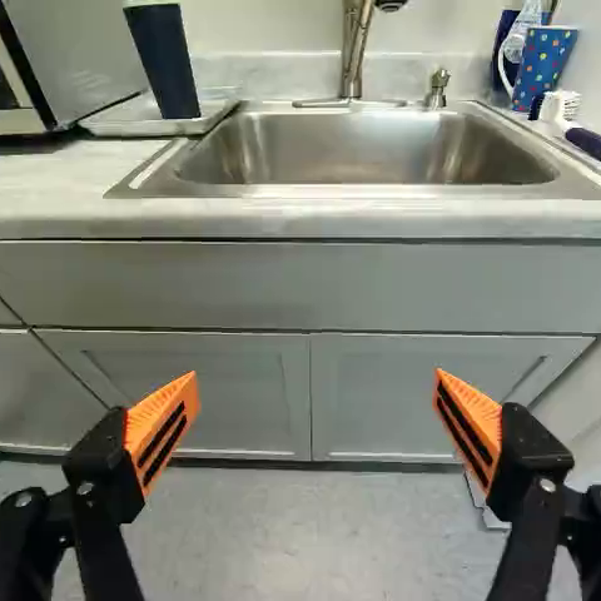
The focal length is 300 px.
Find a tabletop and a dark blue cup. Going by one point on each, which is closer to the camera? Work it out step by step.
Tabletop: pixel (13, 188), depth ≈ 37.2 cm
Dark blue cup: pixel (163, 56), depth ≈ 47.1 cm
Comparison: 37.2 < 47.1
Answer: tabletop
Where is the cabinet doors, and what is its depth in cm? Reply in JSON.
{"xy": [239, 395], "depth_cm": 62.4}
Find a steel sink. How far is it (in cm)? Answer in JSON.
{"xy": [363, 148], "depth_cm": 69.0}
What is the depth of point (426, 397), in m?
0.606
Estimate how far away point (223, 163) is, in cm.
59.6
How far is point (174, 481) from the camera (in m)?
0.865
